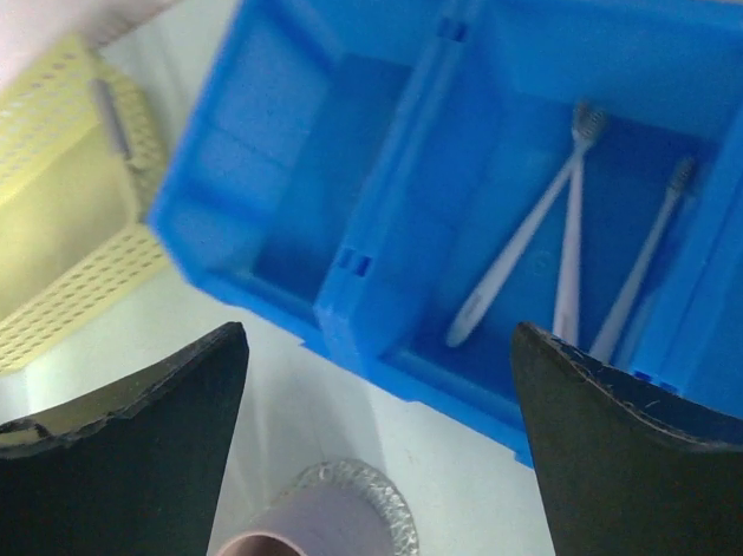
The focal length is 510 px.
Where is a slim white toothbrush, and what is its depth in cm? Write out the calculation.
Pixel: (588, 125)
Opposite edges: (457, 345), (594, 110)
Apparent size = √((594 − 457)² + (345 − 110)²) = 272 px
Actual size ≈ 17.7 cm
Distance from the camera = focal length × actual size / apparent size = 510 × 17.7 / 272 = 33.2 cm
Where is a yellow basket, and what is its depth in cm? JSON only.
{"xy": [18, 210], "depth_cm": 55.2}
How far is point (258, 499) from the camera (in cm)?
39.4
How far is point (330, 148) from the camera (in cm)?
40.8
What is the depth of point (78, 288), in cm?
42.5
